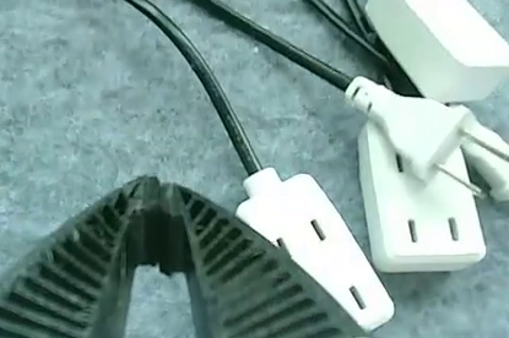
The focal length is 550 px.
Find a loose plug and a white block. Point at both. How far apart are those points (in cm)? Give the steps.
Loose plug: at (418, 124), depth ≈ 17.1 cm
White block: at (439, 36), depth ≈ 18.2 cm
Offset in the image plane ≈ 3.0 cm
Depth offset = 18.2 - 17.1 = 1.1 cm
Total distance = √(offset in the image plane² + depth offset²) = √(3.0² + 1.1²) = 3.2 cm
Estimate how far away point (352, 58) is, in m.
0.22
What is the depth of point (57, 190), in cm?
19.8
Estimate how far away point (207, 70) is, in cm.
20.4
